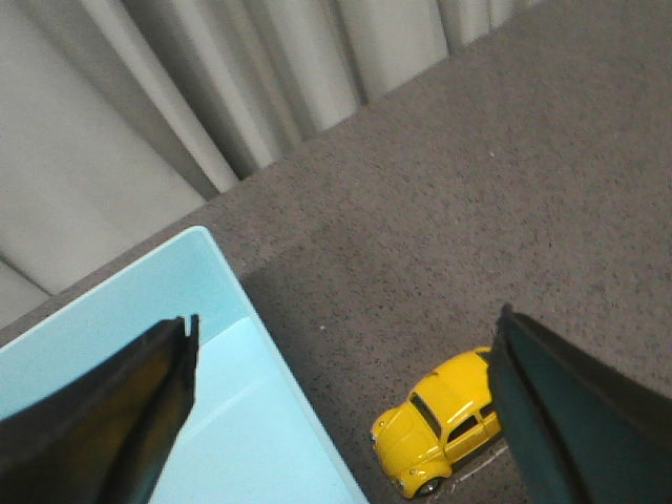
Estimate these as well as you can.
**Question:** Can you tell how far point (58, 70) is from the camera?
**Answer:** It's roughly 17.9 in from the lens.

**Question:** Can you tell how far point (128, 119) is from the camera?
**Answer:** It's roughly 20.2 in from the lens.

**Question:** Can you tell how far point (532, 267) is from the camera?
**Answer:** It's roughly 14.8 in from the lens.

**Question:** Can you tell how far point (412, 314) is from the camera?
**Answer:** It's roughly 15.1 in from the lens.

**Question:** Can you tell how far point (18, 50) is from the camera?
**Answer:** It's roughly 16.9 in from the lens.

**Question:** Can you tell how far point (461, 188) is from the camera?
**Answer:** It's roughly 18.0 in from the lens.

